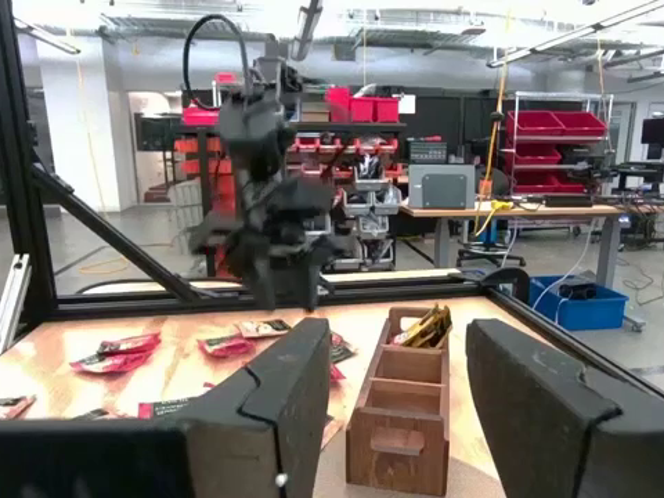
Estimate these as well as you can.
Quick check: fingertips to the wooden tray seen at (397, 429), along the approach axis, how far, in cm? Roughly is fine.
18 cm
Where's the wooden tray relative to the claw, left or right?
Right
What's the image-vertical offset of the wooden tray from the gripper's line in the wrist camera, in cm? Roughly is fine.
Down 19 cm
